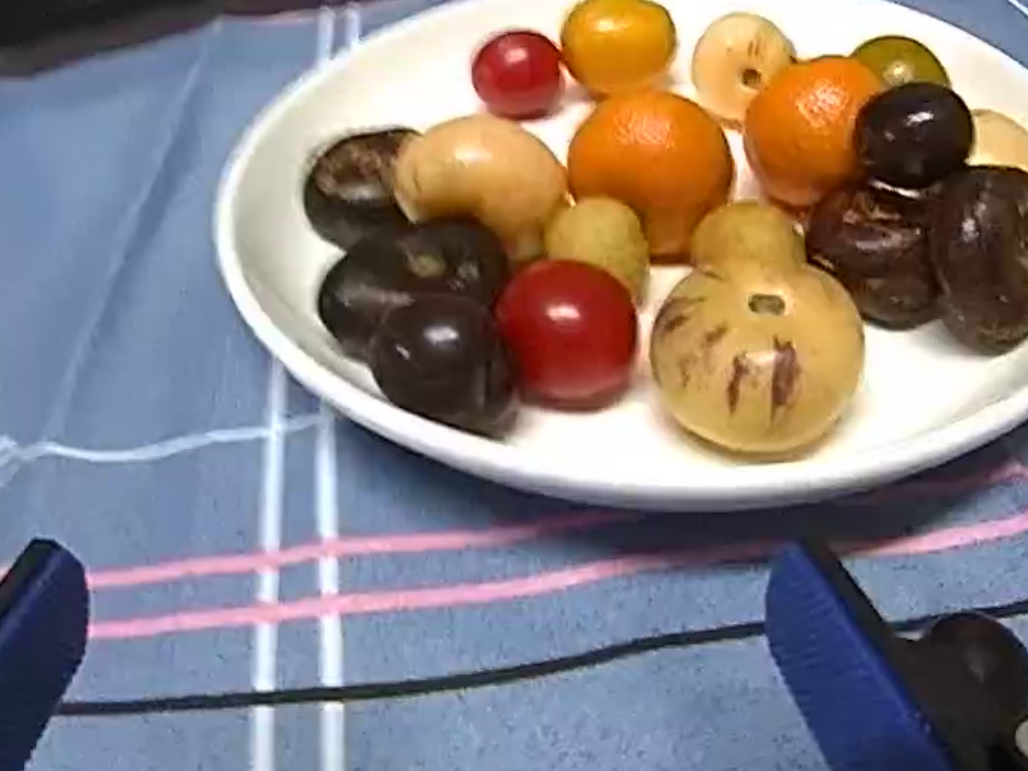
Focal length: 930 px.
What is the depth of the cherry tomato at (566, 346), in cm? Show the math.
Real size ≈ 3.1 cm
Endpoints: (566, 260), (566, 404)
Apparent size = 404 - 260 = 144 px
Depth = focal length × real size / apparent size = 930 × 3.1 / 144 = 20.0 cm
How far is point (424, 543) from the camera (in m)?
0.193
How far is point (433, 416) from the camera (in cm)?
19.0
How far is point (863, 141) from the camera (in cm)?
21.0
